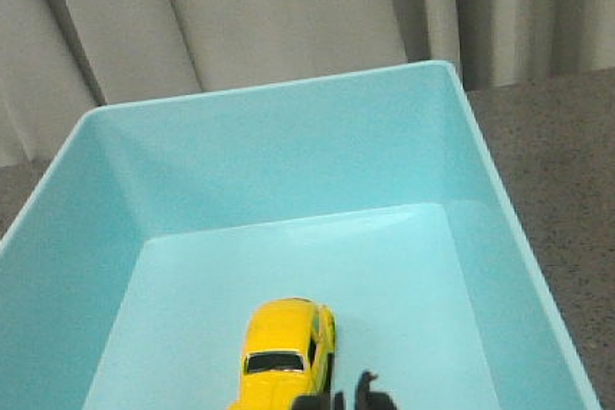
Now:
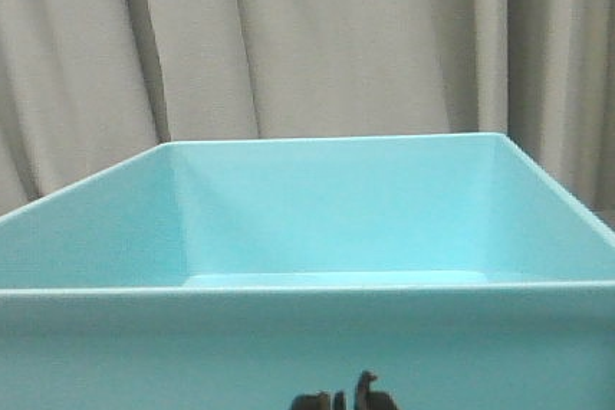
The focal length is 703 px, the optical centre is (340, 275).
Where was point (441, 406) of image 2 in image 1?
out of view
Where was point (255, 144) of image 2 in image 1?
[188, 100]
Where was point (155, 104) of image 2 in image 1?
[64, 18]
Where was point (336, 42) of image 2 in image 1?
out of view
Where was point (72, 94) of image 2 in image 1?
out of view
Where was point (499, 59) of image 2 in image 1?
out of view
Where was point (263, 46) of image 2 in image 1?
out of view
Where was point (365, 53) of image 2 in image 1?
out of view
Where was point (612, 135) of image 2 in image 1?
out of view
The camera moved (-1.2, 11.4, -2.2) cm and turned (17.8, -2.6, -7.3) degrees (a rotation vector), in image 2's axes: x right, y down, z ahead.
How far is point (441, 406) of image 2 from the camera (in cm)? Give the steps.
Match in image 1: out of view, so can't triangulate
Depth by eye ≈ 21.0 cm
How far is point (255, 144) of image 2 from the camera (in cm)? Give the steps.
Match in image 1: (188, 100)
Lens distortion: small
Corrected for the turn = (188, 100) rotated by (-17.8, 2.6, 7.3) degrees = (234, 307)
Disparity in y = 307 - 144 = 163 px
Pixels from centre = 307 - 275 = 32 px
Depth = (focal length · move down - pixels from centre · move ahead) / disparity = (703 · 11.4 - 32 · (-2.2)) / 163 = (8014.2 - (-70.4)) / 163 = 8084.6 / 163 = 49.6 cm
